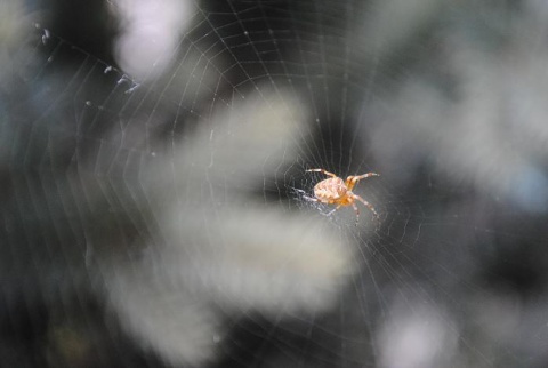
between the spider located at (340, 191) and the surface at (78, 290) which is further from camera

The spider located at (340, 191) is the more distant one.

Let me know the depth of the surface at (416, 268). In centimeters, please.

I'd estimate 23.4 cm.

Please give distance of the spider located at (340, 191) from the surface at (185, 159). In centimeters, please.

About 10.2 cm apart.

How far is the surface at (185, 159) from where the picture was taken, in centimeters?

Estimated at 18.8 cm.

Roughly how far is the surface at (441, 50) from the surface at (416, 268) in the actual scene, in centimeters?

That's roughly 6.4 cm.

Looking at this photo, what's the depth of the surface at (441, 50), in centimeters?

About 20.4 cm from the camera.

